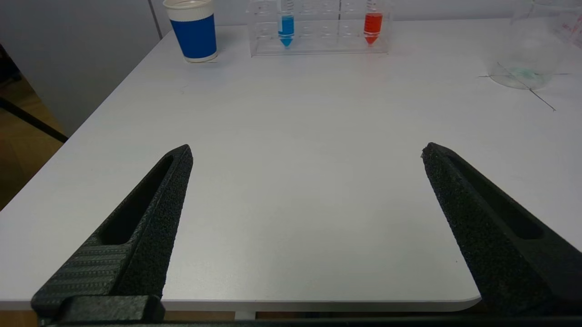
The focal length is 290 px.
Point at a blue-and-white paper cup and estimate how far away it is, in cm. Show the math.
Location: (187, 22)
Opposite edges: (174, 31), (214, 28)
Apparent size = √((214 − 174)² + (31 − 28)²) = 40 px
Physical size ≈ 6.4 cm
Distance from the camera = focal length × physical size ÷ apparent size = 290 × 6.4 ÷ 40 = 46.4 cm
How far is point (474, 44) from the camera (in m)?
0.514
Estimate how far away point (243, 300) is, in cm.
20.6
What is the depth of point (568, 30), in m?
0.355
